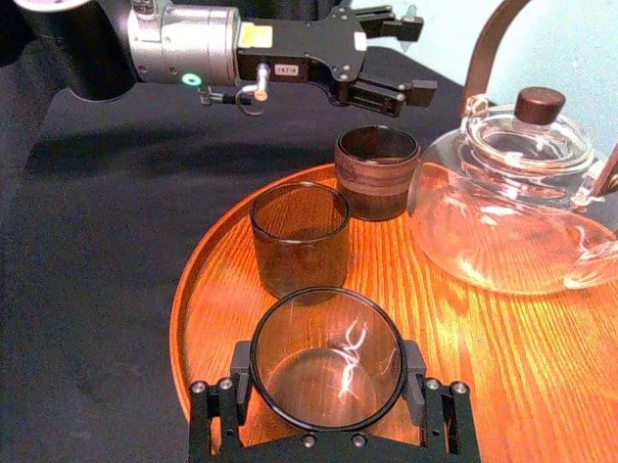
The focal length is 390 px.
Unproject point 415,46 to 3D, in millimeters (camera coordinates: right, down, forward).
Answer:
(193, -335, 697)

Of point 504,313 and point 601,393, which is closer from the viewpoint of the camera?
point 601,393

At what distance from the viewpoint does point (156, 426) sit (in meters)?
0.210

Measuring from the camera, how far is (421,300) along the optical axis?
267 millimetres

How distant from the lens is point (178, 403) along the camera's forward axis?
220 mm

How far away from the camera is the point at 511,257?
24.3 cm

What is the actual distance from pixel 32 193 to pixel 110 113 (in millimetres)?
205

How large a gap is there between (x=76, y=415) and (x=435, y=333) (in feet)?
0.719

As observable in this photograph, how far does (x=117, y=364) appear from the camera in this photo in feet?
0.790

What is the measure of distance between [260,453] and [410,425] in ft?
0.331

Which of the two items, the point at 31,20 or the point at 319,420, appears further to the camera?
the point at 31,20

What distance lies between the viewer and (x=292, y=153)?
44.5 centimetres

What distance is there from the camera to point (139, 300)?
0.281 meters

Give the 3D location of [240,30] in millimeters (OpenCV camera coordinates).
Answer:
(-53, -156, 301)

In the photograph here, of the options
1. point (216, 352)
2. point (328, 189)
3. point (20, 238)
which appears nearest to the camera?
point (216, 352)

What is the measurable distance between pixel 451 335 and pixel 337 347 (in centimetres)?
8.7

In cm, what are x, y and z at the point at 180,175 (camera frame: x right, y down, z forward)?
(-13.8, -6.0, 41.5)

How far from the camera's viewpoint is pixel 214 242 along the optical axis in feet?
1.042

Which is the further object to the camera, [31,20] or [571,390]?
[31,20]

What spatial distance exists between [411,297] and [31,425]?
24.3 cm

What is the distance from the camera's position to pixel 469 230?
0.252 m

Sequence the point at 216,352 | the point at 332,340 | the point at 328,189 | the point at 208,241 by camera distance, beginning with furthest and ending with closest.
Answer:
the point at 208,241 > the point at 328,189 > the point at 216,352 > the point at 332,340

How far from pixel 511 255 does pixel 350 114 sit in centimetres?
33.8
